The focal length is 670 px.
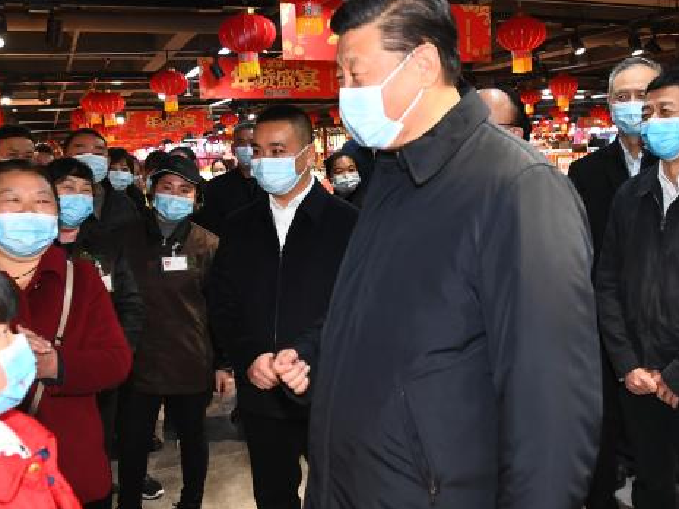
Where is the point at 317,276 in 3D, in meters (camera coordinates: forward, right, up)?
(2.60, -0.09, -0.08)

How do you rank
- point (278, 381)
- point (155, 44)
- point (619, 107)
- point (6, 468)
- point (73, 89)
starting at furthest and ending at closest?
point (73, 89) → point (155, 44) → point (619, 107) → point (278, 381) → point (6, 468)

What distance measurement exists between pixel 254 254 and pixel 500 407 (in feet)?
4.91

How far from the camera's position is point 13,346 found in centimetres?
129

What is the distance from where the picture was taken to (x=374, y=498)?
1508 mm

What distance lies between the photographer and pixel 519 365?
53.8 inches

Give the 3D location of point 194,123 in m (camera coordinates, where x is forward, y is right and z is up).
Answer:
(25.26, -5.42, 4.92)

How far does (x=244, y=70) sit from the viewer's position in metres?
8.78

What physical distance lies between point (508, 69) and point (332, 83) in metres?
9.24

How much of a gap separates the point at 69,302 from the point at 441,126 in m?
1.62

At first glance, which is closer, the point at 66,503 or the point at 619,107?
the point at 66,503

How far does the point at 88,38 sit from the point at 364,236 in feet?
52.7

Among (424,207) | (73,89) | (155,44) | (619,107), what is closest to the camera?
(424,207)

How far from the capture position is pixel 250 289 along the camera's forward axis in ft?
8.94

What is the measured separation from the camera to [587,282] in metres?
1.42

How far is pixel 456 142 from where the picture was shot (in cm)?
156

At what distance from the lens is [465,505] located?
146 cm

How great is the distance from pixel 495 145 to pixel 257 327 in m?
1.45

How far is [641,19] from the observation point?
467 inches

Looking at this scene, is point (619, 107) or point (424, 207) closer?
point (424, 207)

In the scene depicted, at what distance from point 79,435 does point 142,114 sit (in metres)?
23.9

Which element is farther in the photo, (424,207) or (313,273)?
(313,273)

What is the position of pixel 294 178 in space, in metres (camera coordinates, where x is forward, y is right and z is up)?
(2.71, -0.18, 0.30)
